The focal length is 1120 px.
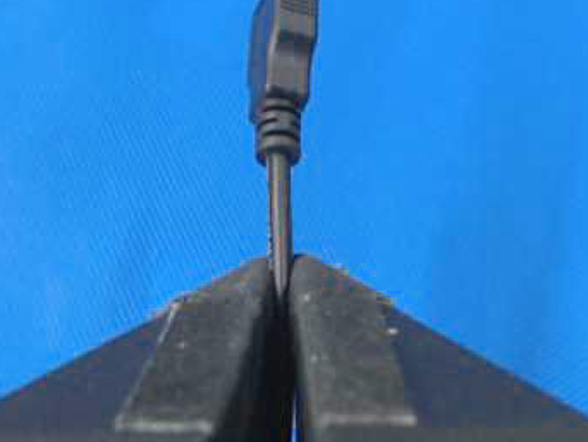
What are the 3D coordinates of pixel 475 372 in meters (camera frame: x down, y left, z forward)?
(0.014, -0.017, 0.107)

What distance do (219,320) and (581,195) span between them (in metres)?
0.145

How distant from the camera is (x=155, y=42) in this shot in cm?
26.6

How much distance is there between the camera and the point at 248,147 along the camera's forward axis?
0.253 meters

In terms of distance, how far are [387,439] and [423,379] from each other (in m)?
0.014

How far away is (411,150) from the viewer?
25.3 cm

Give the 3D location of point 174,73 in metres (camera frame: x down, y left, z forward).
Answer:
(-0.034, 0.028, 0.262)

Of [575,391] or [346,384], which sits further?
[575,391]

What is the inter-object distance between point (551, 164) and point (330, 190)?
50 millimetres

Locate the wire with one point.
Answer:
(279,193)

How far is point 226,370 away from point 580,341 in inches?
5.64

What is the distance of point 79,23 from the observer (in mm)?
268

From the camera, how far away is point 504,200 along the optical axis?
0.247 metres

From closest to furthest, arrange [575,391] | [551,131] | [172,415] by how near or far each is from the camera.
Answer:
[172,415] < [575,391] < [551,131]

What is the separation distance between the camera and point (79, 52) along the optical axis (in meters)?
0.264

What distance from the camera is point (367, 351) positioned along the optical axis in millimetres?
113

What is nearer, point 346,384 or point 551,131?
point 346,384

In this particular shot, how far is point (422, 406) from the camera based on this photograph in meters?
0.097
